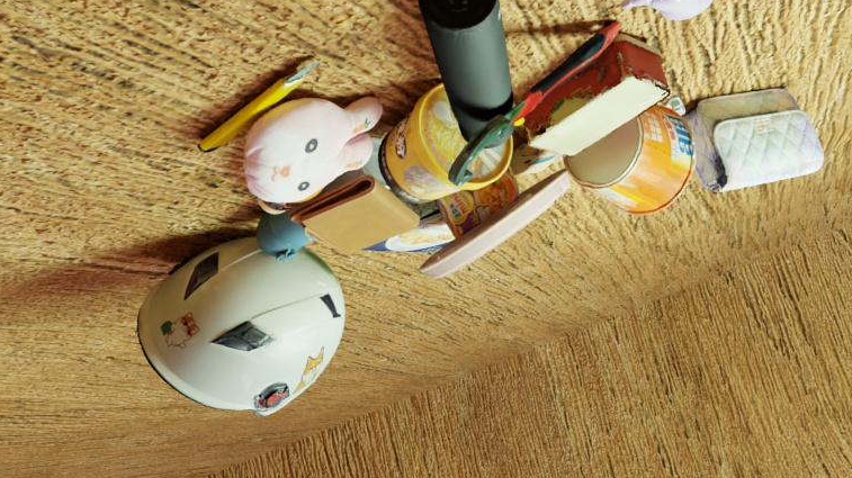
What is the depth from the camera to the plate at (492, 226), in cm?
132.7
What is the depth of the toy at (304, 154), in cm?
104.3
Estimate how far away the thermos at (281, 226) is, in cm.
122.2
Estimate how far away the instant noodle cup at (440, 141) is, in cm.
112.6
